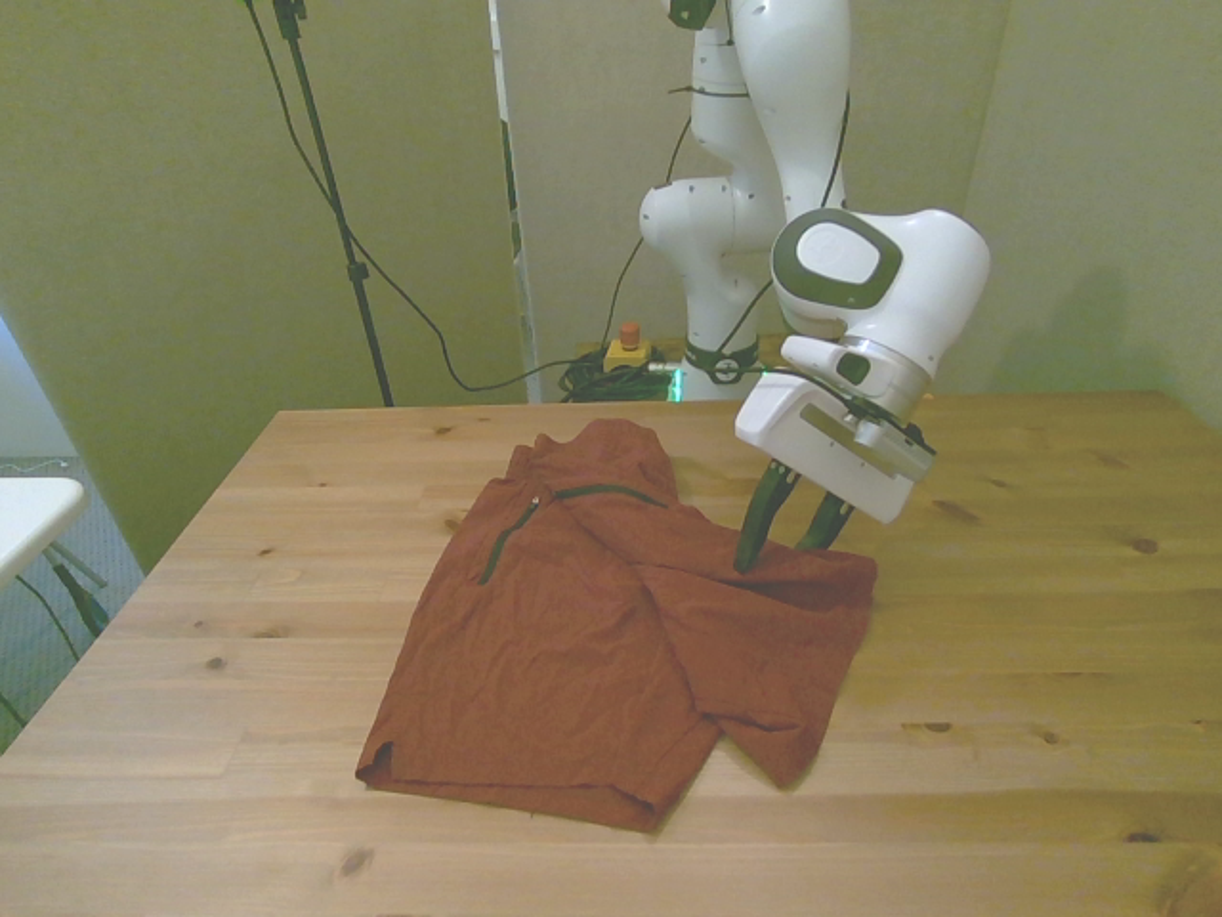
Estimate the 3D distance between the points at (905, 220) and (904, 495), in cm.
24.5
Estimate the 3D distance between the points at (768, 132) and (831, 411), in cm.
31.6
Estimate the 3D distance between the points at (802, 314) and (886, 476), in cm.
16.6
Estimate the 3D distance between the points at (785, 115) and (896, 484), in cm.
36.9
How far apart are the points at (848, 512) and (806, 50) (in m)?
0.419
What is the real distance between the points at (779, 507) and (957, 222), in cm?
27.8
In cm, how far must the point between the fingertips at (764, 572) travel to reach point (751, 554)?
3.7
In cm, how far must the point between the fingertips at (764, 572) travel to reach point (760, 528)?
5.4
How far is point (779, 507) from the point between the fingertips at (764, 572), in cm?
6.8
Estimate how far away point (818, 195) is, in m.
0.760
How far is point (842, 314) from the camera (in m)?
0.643
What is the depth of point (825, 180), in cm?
75.7
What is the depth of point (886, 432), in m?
0.661
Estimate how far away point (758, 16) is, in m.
0.678
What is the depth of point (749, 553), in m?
0.644
